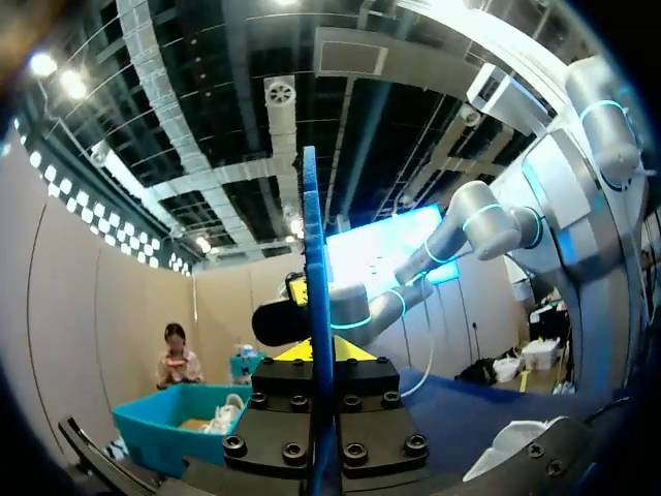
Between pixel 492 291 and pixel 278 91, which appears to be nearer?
pixel 492 291

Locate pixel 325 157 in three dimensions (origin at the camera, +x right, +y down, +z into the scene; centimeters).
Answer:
(-7.3, -250.1, 535.7)

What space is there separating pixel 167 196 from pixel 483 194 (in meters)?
6.629

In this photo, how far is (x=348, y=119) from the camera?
4446mm

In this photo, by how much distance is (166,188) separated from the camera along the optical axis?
14.708ft

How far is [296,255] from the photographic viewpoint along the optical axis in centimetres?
241.9

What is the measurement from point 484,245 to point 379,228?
139.4cm

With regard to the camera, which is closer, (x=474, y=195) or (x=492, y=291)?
(x=474, y=195)

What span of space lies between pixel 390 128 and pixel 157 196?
6587 millimetres

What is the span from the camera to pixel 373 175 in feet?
20.024

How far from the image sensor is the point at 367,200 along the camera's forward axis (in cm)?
701.2

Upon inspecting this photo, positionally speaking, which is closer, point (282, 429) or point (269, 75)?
point (282, 429)

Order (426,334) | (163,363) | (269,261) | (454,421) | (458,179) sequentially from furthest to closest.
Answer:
1. (458,179)
2. (269,261)
3. (426,334)
4. (163,363)
5. (454,421)

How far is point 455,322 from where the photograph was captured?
2014 millimetres

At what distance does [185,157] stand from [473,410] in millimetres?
5885

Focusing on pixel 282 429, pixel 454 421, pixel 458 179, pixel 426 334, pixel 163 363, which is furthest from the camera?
pixel 458 179

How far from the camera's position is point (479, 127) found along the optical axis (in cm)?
445.9

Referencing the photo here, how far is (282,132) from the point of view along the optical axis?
166.70 inches

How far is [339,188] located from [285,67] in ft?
12.757

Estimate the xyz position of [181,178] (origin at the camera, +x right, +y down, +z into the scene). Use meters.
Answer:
(-3.733, -1.892, 4.384)

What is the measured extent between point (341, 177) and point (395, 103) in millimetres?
2632

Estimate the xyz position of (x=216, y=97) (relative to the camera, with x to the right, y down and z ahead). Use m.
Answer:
(-2.428, -3.358, 3.369)

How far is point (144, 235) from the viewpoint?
5.056 m
